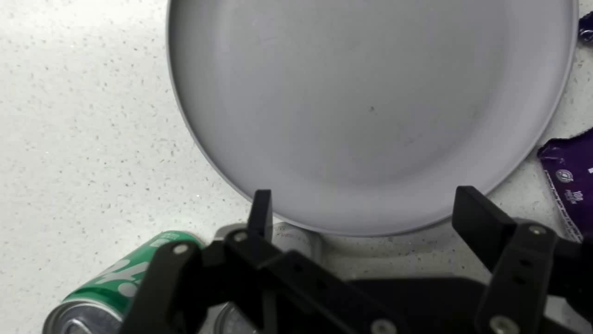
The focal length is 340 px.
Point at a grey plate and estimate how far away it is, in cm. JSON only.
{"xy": [352, 116], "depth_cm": 24.3}
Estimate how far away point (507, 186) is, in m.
0.243
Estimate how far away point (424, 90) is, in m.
0.236
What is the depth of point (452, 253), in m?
0.255
